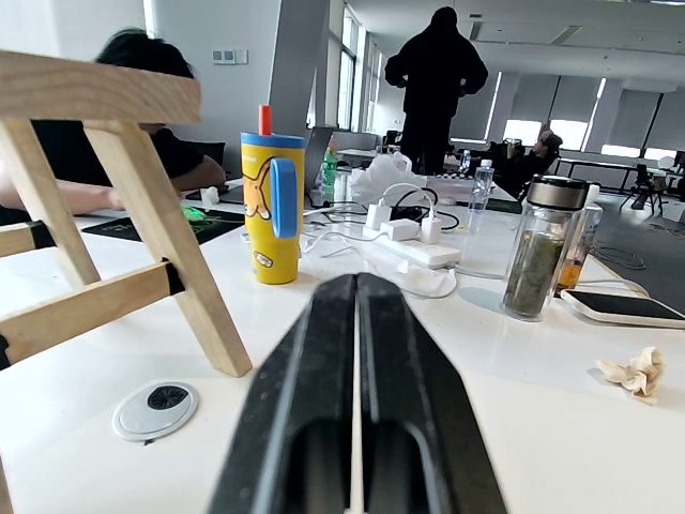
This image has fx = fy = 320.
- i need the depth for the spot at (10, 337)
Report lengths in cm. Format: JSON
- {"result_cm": 16.4}
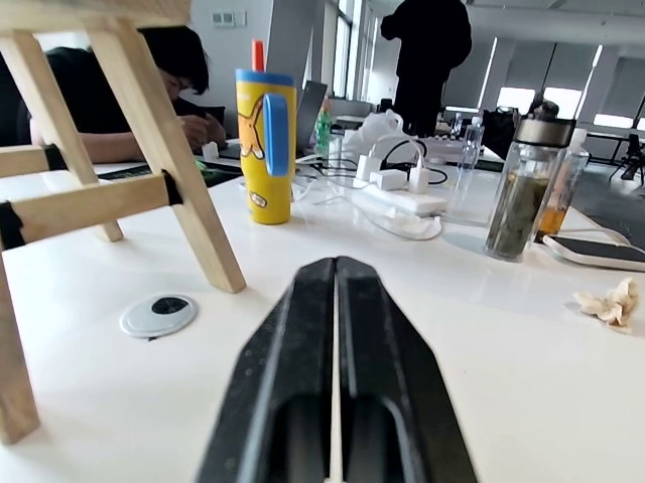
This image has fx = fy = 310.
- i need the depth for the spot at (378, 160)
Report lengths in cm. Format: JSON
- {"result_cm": 69.9}
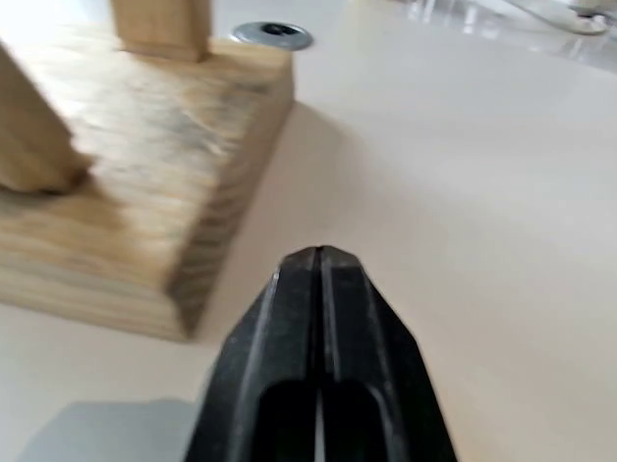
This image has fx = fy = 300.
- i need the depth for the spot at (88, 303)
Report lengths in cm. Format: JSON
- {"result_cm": 7.9}
